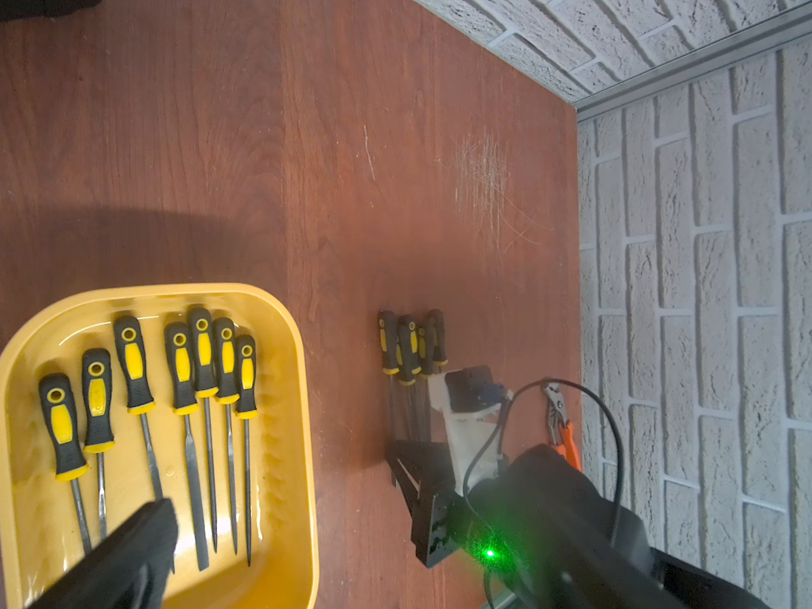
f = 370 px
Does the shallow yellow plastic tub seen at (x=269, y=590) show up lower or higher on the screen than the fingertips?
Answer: The shallow yellow plastic tub seen at (x=269, y=590) is lower in the picture.
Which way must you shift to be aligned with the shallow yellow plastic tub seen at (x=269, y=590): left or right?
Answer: Left.
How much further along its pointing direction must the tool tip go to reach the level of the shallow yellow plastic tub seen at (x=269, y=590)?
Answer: Around 97 millimeters to go.
